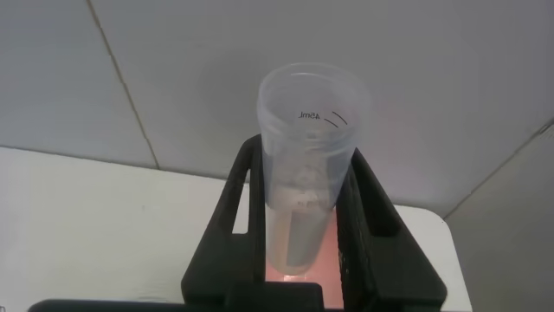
i need the depth for the point at (x=69, y=99)
Use m. Leave out the unit.
=> 0.307
Tell me how far into the scene the point at (x=372, y=218) sits, measured from the camera. Use m. Leave out the unit.
=> 0.087
How far from the camera would you say the point at (x=40, y=256) is in m? Leave out the unit.
=> 0.304
For this image, is the camera closer to the point at (x=427, y=298) or not, when compared with the point at (x=427, y=146)? Write 1 for yes and 0 for no.
=> 1
What's the range from the camera to the point at (x=26, y=42) in m? Leave out the unit.
=> 0.258
what depth is the point at (x=360, y=63) at
Use m. Leave out the unit.
=> 0.229
how far the point at (x=360, y=63) from the point at (x=26, y=42)
Use m. Leave out the unit.
=> 0.303
Estimate the distance that separates the point at (x=69, y=99) and the point at (x=372, y=218). Use m. Leave out the unit.
=> 0.349
